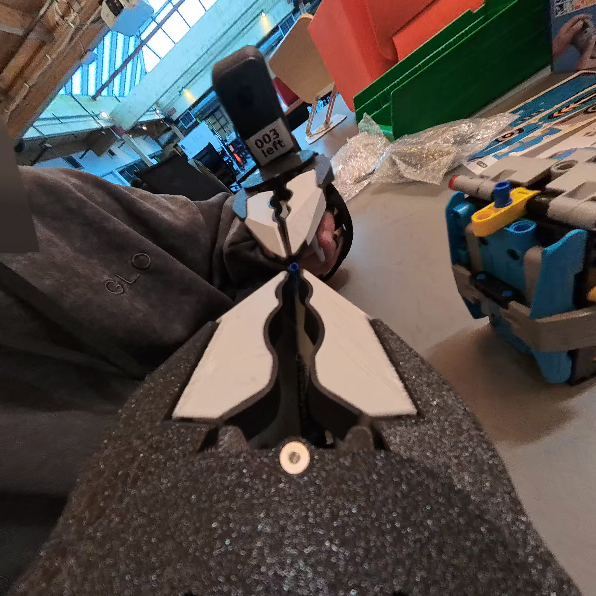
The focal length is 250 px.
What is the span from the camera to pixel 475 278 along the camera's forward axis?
13.0cm

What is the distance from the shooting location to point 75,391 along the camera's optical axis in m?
0.245

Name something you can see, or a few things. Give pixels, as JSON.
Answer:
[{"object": "small blue pin", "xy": [293, 267]}]

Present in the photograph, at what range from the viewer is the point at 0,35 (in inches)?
124.66

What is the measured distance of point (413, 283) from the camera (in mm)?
244

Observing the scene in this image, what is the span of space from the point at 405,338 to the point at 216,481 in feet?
0.633

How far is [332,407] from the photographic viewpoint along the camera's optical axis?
6.9cm

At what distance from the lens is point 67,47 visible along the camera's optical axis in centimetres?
352.0

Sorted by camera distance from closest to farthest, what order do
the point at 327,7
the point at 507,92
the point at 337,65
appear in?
the point at 507,92, the point at 327,7, the point at 337,65

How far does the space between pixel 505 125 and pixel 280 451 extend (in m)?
0.423

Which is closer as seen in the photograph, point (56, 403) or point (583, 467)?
point (583, 467)

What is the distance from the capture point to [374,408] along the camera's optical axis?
2.56 inches

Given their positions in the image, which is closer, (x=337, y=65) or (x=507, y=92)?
(x=507, y=92)

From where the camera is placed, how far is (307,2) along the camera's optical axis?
4.821 m

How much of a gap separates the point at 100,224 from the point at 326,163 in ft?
0.920

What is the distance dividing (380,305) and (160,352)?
0.279 metres

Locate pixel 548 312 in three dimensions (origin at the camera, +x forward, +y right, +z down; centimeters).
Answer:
(9.9, 9.9, 0.6)

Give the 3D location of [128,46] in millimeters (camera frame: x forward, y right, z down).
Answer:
(4648, -3159, -4682)
